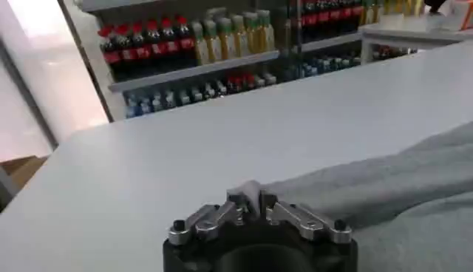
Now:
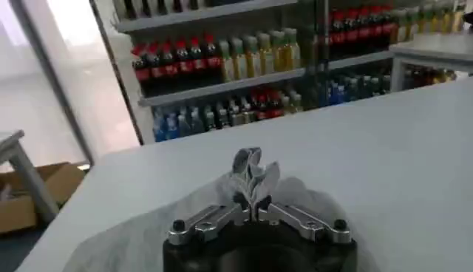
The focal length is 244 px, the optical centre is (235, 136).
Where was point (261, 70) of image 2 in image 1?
[236, 52]
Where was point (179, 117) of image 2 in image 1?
[154, 103]
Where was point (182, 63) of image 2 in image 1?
[154, 46]
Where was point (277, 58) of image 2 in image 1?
[251, 40]
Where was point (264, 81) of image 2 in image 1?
[240, 63]
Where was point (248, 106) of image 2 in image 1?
[224, 89]
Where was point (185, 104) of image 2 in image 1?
[160, 89]
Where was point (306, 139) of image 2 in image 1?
[282, 109]
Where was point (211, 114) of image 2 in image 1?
[187, 98]
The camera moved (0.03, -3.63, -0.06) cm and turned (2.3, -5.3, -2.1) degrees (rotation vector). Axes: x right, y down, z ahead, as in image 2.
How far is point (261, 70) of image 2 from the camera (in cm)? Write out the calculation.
In image 1: (236, 52)
Lens distortion: small
Corrected for the turn = (236, 52) rotated by (-2.3, 5.3, 2.1) degrees = (261, 63)
Disparity in y = 63 − 70 = -7 px, too small to triangulate
Depth by eye ≈ 128.3 cm
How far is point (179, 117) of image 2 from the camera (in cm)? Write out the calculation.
In image 1: (154, 103)
Lens distortion: small
Corrected for the turn = (154, 103) rotated by (-2.3, 5.3, 2.1) degrees = (180, 111)
Disparity in y = 111 − 117 = -6 px, too small to triangulate
Depth by eye ≈ 128.9 cm
